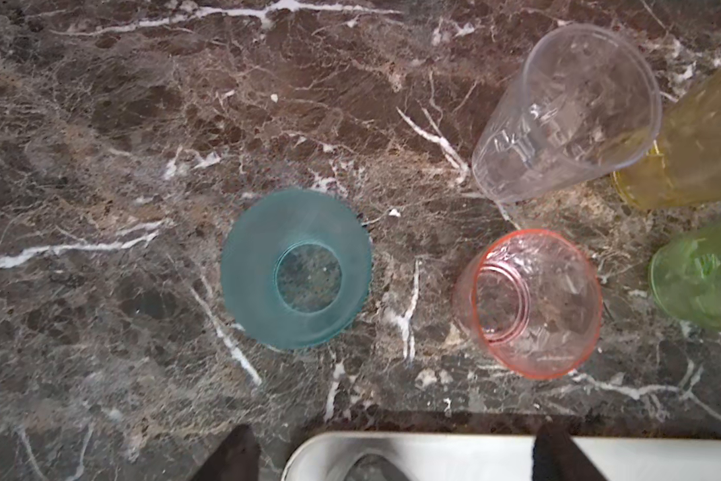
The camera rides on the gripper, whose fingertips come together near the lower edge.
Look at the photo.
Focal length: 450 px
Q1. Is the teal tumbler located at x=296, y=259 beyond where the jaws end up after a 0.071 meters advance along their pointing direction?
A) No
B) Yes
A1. B

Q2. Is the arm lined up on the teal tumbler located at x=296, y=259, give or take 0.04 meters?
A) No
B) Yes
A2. A

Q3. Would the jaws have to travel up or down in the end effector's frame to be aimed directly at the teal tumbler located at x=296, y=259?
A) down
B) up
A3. A

